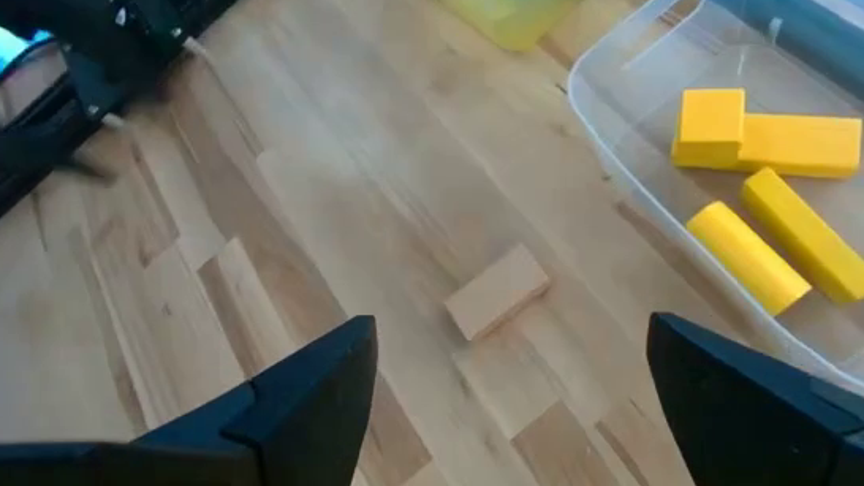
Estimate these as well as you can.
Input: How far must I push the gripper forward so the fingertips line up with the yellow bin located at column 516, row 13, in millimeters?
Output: Still 270 mm.
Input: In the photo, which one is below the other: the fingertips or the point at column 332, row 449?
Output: The point at column 332, row 449 appears below the fingertips in the photo.
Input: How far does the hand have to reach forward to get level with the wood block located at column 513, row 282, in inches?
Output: 7.3 in along the approach axis.
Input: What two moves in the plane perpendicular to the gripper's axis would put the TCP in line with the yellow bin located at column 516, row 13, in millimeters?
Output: To center the yellow bin located at column 516, row 13 on the tool axis, the gripper moves 21 mm to the right and 81 mm up.
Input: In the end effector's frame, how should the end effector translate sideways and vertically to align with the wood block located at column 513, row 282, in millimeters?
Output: Go 17 mm to the right and 72 mm down.
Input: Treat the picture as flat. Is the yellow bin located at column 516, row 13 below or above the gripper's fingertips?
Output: The yellow bin located at column 516, row 13 appears above the gripper's fingertips in the picture.
